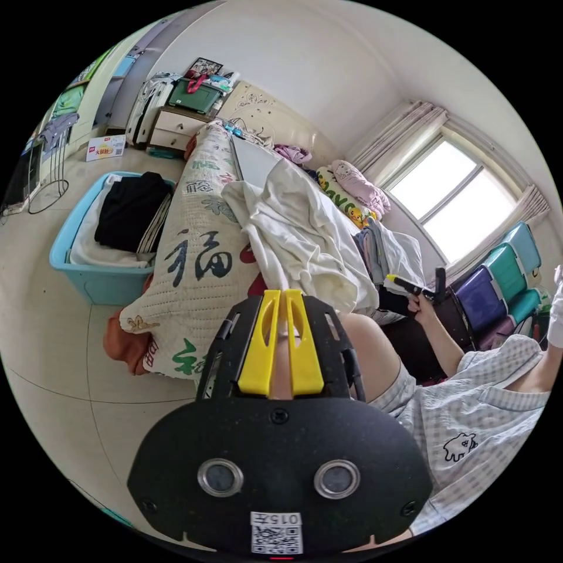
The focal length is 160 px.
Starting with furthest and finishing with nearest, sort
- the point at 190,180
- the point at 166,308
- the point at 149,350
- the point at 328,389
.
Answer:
the point at 190,180 > the point at 149,350 > the point at 166,308 > the point at 328,389

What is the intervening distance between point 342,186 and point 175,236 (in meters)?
1.948

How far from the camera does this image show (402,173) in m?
1.697

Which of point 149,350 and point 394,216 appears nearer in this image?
point 149,350

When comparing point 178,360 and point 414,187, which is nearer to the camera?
point 178,360

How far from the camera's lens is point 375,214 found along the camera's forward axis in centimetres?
152.8

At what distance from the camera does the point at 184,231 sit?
23.9 centimetres

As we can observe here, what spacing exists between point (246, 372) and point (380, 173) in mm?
2692

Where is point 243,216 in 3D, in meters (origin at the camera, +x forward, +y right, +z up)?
(0.306, -0.079, 0.139)

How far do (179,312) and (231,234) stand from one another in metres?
0.157

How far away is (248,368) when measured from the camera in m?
0.067

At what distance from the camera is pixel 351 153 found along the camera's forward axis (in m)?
2.030

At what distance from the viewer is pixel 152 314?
183 mm

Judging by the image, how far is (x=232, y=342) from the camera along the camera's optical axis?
0.258ft

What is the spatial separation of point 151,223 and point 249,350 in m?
0.608

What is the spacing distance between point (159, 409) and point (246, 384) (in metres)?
0.646

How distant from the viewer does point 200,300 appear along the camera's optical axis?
7.92 inches

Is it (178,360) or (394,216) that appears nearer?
(178,360)

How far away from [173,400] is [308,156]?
2656 mm

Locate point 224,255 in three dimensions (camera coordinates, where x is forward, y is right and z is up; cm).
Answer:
(23.8, -8.8, 4.7)

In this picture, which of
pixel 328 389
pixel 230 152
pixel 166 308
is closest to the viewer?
pixel 328 389

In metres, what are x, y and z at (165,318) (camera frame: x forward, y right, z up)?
(0.195, -0.166, -0.044)

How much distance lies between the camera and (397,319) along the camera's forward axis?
3.387 ft
